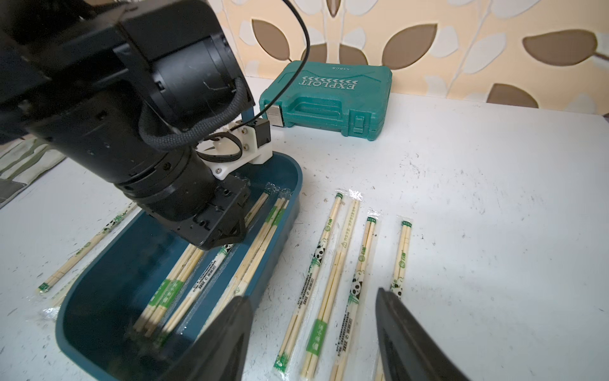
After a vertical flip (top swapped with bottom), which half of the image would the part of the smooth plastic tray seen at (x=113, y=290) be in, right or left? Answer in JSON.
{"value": "left"}
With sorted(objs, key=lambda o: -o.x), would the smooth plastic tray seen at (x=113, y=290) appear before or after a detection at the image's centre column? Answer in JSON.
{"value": "after"}
